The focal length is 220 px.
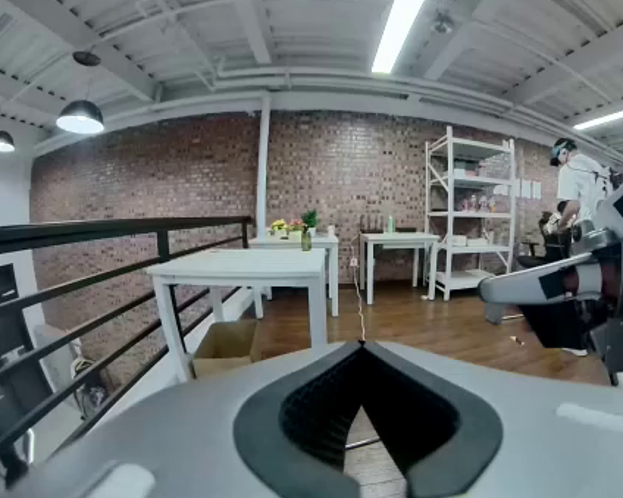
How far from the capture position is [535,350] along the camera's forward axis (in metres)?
1.002

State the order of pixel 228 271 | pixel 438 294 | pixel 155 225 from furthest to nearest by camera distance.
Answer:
pixel 438 294 > pixel 155 225 > pixel 228 271

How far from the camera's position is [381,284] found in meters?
2.779

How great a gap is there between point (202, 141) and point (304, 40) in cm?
169.5

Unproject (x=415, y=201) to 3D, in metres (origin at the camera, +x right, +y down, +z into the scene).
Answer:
(1.293, -0.597, 2.547)

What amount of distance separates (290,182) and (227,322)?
1.759 m

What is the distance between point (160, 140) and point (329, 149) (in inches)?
89.07

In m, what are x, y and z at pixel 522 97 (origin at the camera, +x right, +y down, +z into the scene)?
(2.725, -2.058, 1.745)

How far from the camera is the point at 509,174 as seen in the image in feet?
7.944

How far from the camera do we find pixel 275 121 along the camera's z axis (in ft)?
8.211

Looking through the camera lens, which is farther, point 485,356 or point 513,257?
point 513,257

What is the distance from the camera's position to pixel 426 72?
1.791 m

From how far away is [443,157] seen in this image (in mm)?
2433

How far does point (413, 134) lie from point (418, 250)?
1523 mm

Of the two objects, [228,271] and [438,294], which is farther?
[438,294]

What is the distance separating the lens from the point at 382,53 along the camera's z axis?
4.556 feet

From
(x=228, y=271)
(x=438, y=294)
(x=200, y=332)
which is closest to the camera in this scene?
(x=228, y=271)

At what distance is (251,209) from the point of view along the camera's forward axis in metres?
2.655

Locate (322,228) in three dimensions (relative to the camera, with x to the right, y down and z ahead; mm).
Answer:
(127, -246, 2644)

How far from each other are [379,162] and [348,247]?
1125 mm

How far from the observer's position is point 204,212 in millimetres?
2679

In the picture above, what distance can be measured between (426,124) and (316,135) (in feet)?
4.835

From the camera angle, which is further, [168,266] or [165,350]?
[165,350]
